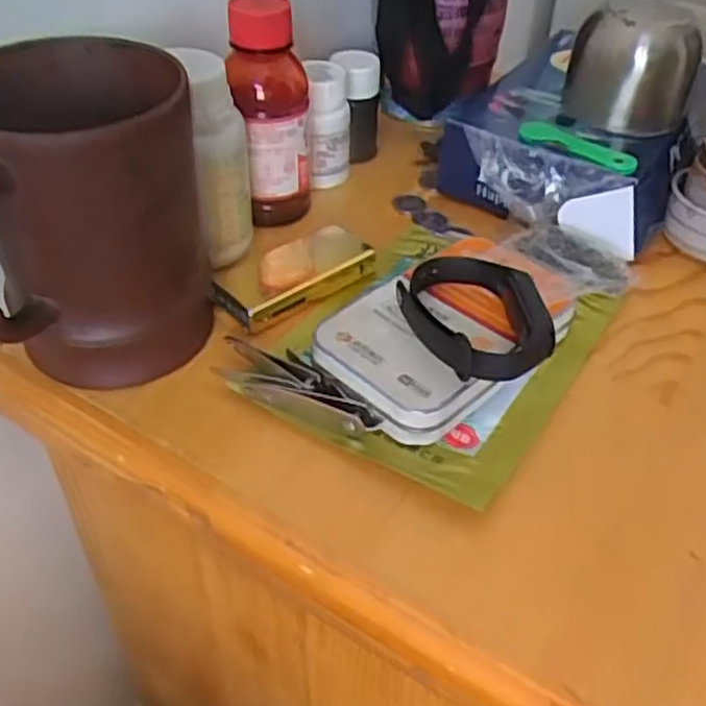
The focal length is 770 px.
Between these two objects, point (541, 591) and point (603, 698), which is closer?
point (603, 698)

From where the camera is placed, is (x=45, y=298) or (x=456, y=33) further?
(x=456, y=33)

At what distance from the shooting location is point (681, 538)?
0.874 feet

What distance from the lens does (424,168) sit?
17.80 inches

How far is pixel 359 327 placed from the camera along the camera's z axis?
31.1 cm

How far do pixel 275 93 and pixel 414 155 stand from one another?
11.6 cm

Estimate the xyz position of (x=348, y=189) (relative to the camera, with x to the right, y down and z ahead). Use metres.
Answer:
(-0.002, -0.093, 0.434)

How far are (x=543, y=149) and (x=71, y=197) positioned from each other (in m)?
0.229

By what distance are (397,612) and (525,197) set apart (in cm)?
23.0

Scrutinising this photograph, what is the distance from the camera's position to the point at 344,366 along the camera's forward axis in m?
0.295

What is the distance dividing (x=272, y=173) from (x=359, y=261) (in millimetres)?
64

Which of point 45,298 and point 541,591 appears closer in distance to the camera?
point 541,591

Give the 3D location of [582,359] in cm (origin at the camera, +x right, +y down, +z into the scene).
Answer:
(9.9, 0.3, 33.1)

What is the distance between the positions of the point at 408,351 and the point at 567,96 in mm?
201

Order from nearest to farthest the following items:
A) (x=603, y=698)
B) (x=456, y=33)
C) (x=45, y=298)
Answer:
(x=603, y=698)
(x=45, y=298)
(x=456, y=33)

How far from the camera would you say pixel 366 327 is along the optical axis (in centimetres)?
31.1

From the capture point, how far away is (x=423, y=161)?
0.456 m

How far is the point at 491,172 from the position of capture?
0.394 m

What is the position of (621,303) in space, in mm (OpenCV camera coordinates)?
(124, -23, 356)

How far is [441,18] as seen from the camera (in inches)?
17.42

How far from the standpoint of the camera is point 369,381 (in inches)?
11.38

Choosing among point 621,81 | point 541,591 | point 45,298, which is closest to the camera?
point 541,591

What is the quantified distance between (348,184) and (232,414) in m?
0.185
